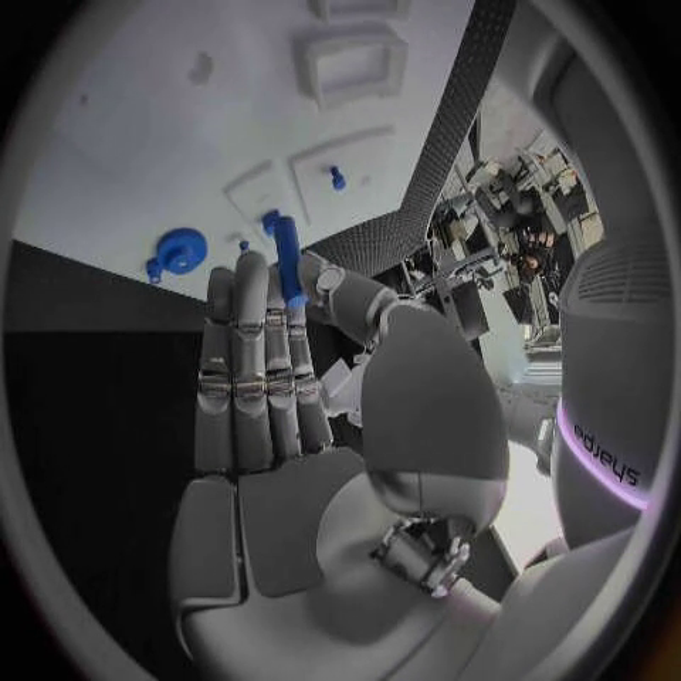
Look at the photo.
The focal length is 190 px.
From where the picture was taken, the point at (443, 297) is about 109.7cm away.
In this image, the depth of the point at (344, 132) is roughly 13.8cm.
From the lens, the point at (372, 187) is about 22.7cm away.
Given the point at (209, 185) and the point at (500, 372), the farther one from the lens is the point at (500, 372).
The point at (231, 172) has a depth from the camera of 12.9cm.
